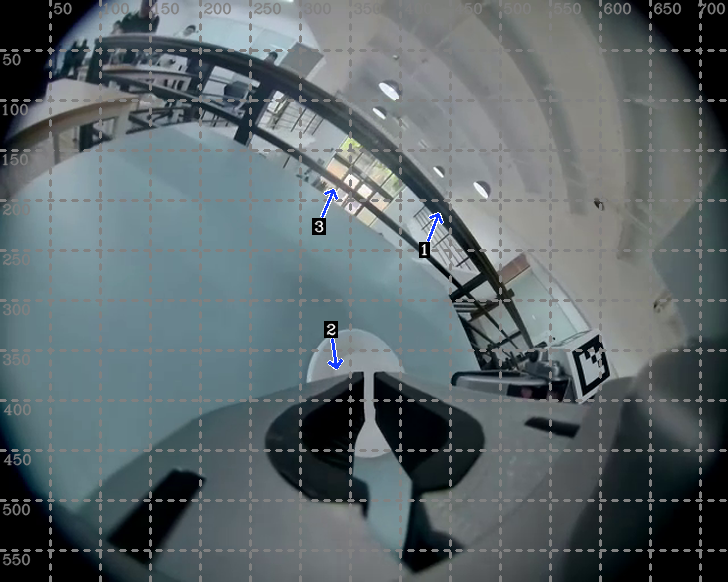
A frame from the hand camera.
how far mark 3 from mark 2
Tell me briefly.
Around 8.6 m.

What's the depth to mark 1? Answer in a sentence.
I'd estimate 0.7 m.

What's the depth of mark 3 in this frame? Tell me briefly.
Somewhere near 7.3 m.

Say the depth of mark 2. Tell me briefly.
0.2 m from the camera.

